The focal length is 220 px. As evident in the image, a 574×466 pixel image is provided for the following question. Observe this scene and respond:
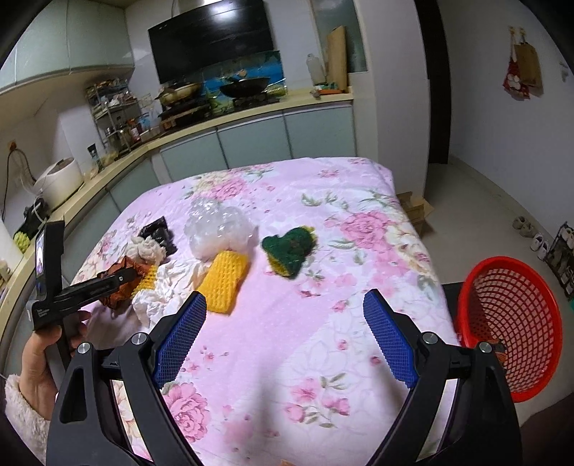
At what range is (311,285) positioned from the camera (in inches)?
9.11

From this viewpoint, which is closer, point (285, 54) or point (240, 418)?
point (240, 418)

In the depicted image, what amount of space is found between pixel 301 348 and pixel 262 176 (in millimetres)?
364

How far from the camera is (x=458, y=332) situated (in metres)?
0.159

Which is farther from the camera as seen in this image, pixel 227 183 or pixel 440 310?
pixel 227 183

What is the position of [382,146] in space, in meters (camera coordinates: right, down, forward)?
(0.454, -0.413, 0.897)

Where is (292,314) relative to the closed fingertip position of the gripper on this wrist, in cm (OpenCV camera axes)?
(0.6, 4.1, 7.7)

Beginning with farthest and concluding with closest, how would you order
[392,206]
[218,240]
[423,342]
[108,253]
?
1. [108,253]
2. [392,206]
3. [218,240]
4. [423,342]

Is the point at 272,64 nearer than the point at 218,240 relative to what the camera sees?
No

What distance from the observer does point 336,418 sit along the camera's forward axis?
4.73 inches

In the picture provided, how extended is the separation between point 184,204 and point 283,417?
428 mm

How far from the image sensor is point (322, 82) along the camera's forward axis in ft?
4.136

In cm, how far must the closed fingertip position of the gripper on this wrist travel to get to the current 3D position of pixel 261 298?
10.9

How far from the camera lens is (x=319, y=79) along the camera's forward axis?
1255 millimetres

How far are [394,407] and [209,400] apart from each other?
0.504 feet

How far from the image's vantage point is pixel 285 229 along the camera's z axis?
311 millimetres

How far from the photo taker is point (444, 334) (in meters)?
0.144

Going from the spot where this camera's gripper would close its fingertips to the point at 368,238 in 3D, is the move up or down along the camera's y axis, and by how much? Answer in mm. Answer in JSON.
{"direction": "up", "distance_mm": 33}

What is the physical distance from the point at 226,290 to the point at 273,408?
132 mm

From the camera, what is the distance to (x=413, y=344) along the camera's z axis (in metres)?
0.067

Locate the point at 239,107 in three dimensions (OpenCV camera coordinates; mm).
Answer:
(-266, -750, 1123)

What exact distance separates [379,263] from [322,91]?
1.161 meters

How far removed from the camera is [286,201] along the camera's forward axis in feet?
1.200

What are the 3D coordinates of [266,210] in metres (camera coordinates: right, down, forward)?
(-0.031, -0.041, 0.360)

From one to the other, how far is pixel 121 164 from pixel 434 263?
1639 millimetres

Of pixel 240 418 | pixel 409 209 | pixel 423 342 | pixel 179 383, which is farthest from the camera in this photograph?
pixel 409 209

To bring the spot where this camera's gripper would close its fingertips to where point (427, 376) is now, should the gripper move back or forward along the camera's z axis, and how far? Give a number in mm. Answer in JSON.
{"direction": "back", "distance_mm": 79}
